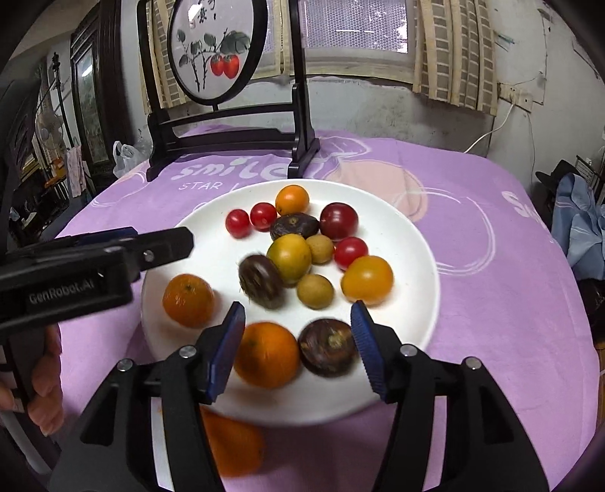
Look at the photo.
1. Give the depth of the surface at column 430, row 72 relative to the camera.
The surface at column 430, row 72 sits about 476mm away.
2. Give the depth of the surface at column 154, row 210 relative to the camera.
The surface at column 154, row 210 sits about 313mm away.
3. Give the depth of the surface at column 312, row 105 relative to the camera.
The surface at column 312, row 105 sits about 865mm away.
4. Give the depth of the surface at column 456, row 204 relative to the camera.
The surface at column 456, row 204 sits about 258mm away.
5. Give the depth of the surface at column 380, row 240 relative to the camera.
The surface at column 380, row 240 sits about 227mm away.
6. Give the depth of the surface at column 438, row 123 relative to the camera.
The surface at column 438, row 123 sits about 736mm away.
